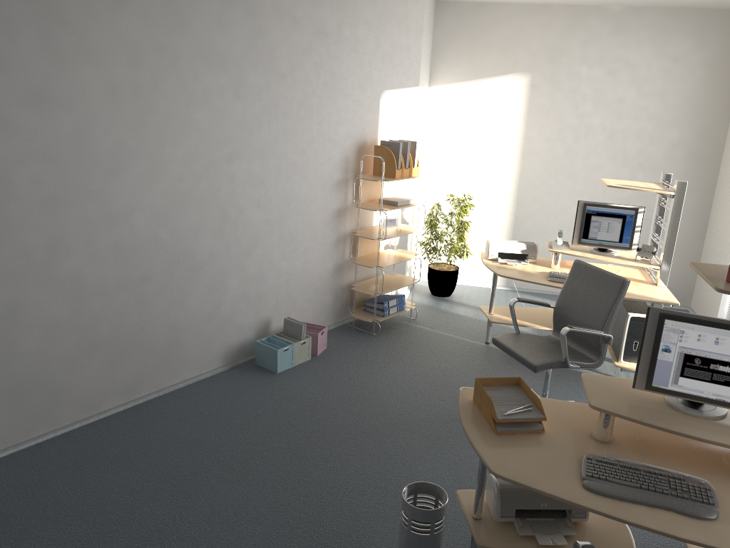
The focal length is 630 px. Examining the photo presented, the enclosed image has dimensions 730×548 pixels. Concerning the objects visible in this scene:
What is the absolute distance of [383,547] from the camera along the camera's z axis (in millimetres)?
3059

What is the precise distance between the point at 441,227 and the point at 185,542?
4.31m

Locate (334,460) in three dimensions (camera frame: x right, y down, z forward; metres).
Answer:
(-0.18, 1.10, 3.74)

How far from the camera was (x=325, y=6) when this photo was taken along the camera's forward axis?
4.82 m

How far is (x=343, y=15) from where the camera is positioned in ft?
16.4

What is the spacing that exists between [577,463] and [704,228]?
4983mm

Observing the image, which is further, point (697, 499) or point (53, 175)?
point (53, 175)

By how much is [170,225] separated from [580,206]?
3245mm

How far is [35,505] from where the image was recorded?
127 inches

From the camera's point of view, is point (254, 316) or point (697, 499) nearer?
point (697, 499)

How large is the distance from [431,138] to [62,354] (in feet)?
14.6

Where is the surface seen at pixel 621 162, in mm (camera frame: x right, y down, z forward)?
(2655, -1156, 6548)

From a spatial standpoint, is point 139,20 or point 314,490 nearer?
point 314,490

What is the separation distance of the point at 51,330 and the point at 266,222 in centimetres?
173

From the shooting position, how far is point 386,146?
5453mm

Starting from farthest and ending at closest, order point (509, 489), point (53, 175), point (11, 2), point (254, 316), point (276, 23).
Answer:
point (254, 316) → point (276, 23) → point (53, 175) → point (11, 2) → point (509, 489)

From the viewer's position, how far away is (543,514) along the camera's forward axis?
2.88 meters

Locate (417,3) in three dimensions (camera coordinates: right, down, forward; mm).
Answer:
(472, -2437, 5694)

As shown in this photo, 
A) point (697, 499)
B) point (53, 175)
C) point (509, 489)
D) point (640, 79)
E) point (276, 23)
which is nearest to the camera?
point (697, 499)

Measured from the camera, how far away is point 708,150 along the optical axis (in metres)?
6.35

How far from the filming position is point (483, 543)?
2.72 meters

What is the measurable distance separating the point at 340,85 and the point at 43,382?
122 inches

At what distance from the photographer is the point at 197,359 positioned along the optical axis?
460 cm
